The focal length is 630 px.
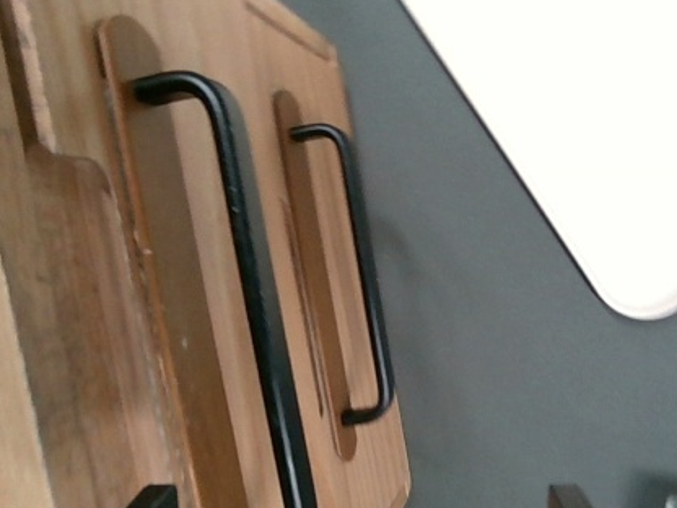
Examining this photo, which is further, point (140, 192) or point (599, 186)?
point (599, 186)

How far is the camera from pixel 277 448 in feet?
0.656

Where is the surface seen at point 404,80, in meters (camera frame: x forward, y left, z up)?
(0.461, -0.049, 0.126)

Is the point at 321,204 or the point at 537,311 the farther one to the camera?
the point at 537,311

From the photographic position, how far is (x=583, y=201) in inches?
16.80

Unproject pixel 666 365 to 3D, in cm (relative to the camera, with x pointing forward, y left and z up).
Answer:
(41.9, -23.1, -7.8)

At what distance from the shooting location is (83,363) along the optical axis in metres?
0.176

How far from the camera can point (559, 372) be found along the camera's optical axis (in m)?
0.443

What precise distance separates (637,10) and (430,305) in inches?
9.76

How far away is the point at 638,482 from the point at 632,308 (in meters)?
0.129

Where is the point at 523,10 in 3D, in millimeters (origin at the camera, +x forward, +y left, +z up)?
(430, -128, 168)

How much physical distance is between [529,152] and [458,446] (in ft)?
0.747

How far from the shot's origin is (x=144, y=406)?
194 millimetres

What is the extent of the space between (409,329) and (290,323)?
0.647 feet

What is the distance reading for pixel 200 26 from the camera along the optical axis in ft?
0.884

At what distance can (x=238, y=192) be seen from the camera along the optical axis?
198 millimetres

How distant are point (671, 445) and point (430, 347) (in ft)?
0.611

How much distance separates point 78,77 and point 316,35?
0.265 meters

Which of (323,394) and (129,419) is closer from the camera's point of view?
(129,419)

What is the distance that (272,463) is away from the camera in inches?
9.65

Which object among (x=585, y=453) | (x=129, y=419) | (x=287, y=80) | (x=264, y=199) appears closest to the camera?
(x=129, y=419)

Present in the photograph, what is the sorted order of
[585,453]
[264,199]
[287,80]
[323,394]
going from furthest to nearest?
[585,453] > [287,80] > [323,394] > [264,199]

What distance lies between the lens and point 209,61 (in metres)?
0.271
